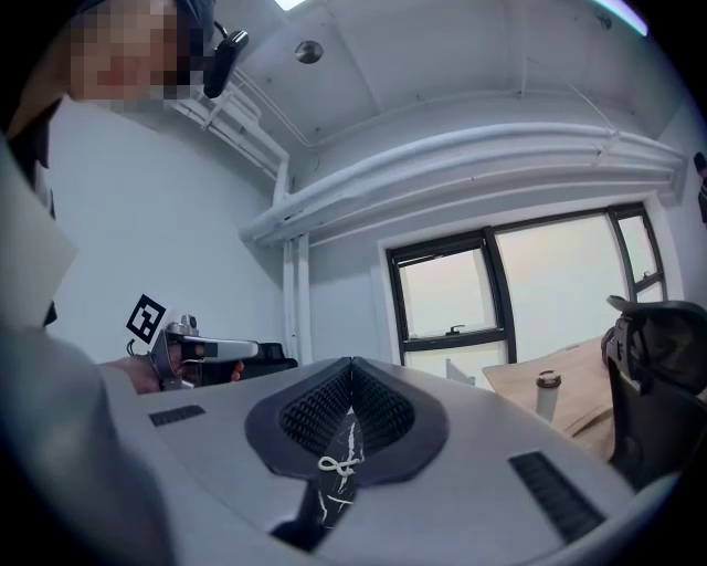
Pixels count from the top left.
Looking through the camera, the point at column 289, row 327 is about 1.35 meters away.
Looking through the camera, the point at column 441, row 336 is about 1.30 meters away.
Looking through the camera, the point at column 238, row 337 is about 1.14 meters away.
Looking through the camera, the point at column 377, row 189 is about 1.03 meters away.
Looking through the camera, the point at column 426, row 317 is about 1.42 meters away.
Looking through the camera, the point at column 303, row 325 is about 1.31 meters away.
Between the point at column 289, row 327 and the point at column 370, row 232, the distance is 1.06 meters.
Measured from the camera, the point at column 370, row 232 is 1.39 meters away.
